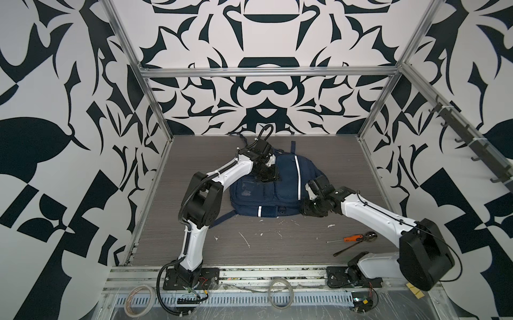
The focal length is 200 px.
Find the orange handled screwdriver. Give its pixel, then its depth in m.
(350, 239), 0.844 m
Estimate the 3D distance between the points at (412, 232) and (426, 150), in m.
0.52
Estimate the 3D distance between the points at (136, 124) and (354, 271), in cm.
108.2
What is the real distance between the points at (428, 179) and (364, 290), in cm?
49.5
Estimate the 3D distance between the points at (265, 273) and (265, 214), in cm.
22.3
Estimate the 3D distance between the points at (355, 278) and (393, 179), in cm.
55.3
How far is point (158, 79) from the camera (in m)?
1.00
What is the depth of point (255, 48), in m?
0.90
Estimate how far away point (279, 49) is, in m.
0.90
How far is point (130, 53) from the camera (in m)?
0.88
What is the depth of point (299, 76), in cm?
101.1
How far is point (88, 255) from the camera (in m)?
0.66
